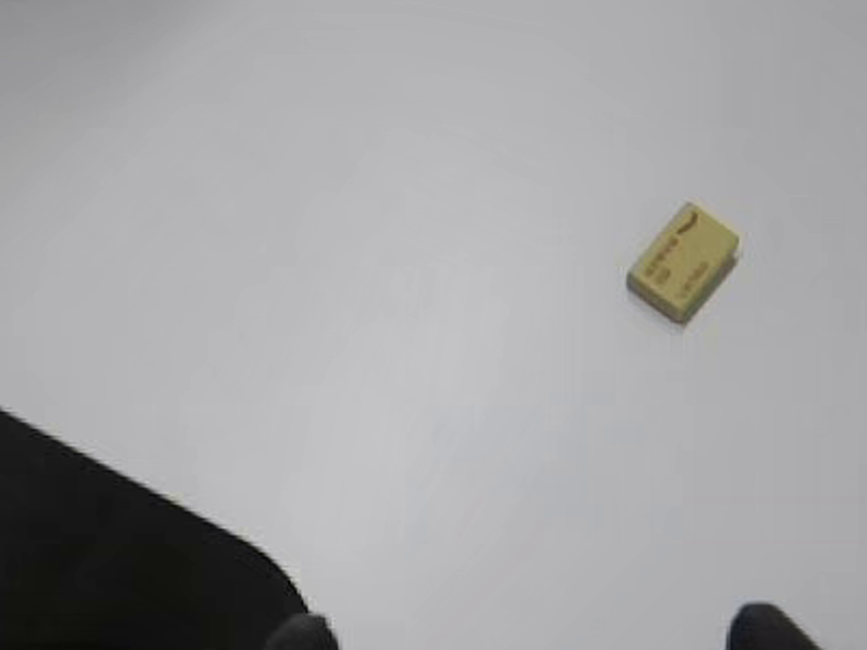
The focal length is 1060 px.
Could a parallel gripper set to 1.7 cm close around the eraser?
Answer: no
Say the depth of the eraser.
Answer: 33.0 cm
